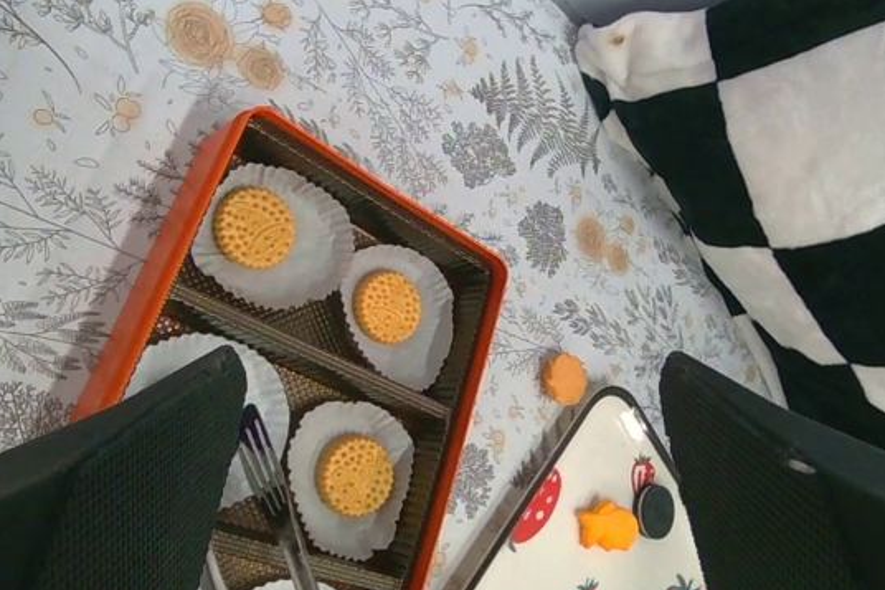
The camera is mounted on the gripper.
Which border of the image, left or right, is nearer to the golden round cookie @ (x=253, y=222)? Return JSON.

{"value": "left"}

Compared with the right side of the image, does the left side show more or less of the golden round cookie? Return JSON.

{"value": "more"}

